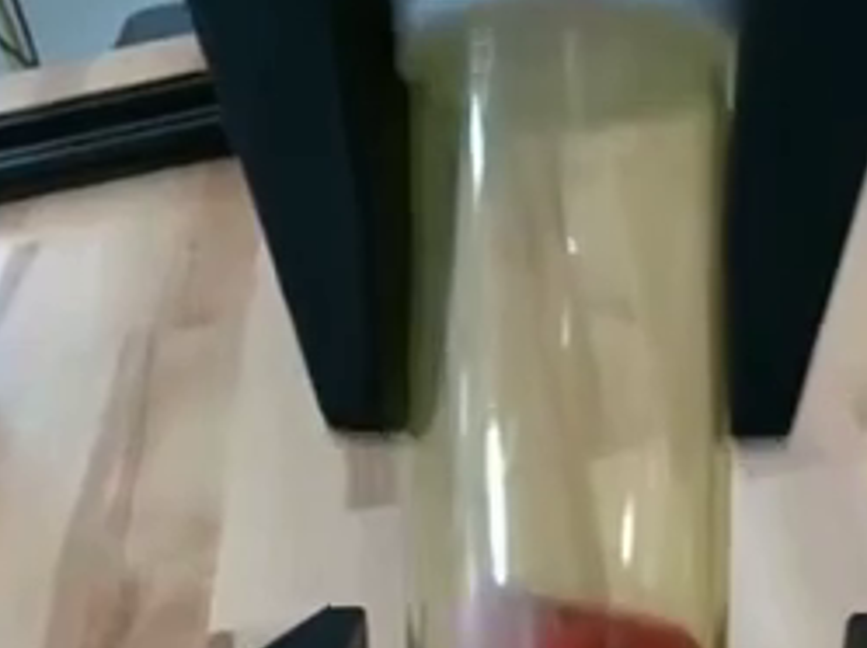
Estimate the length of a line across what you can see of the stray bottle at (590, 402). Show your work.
Real size ≈ 2.1 cm
Edges: (416, 402), (725, 402)
Apparent size = 725 − 416 = 309 px
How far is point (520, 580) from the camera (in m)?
0.07
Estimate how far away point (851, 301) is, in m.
0.42
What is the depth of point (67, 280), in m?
0.53
